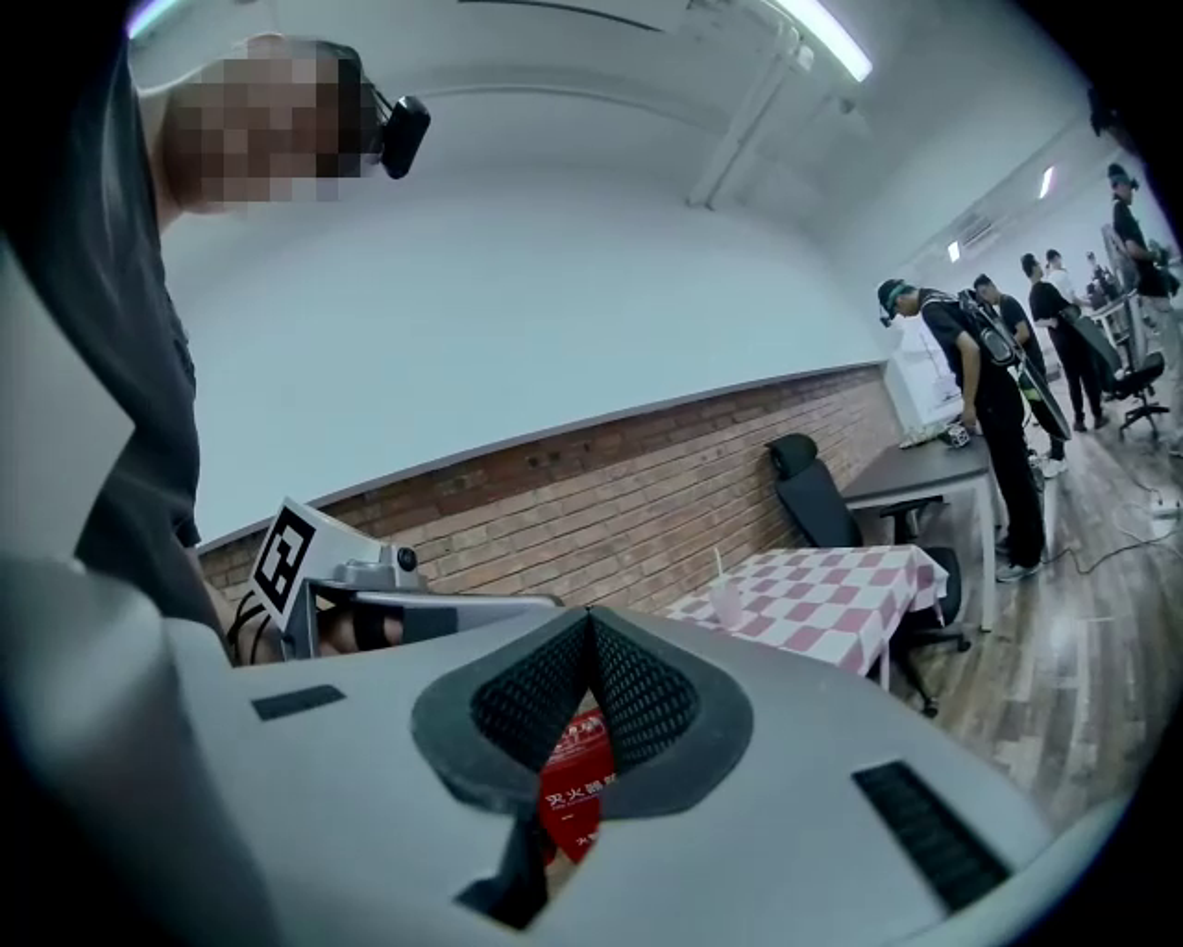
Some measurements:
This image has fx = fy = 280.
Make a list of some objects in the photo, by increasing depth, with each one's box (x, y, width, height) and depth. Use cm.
1. pink plastic cup: [708, 579, 35, 52]; 64.3 cm
2. black office chair: [767, 435, 203, 283]; 100.7 cm

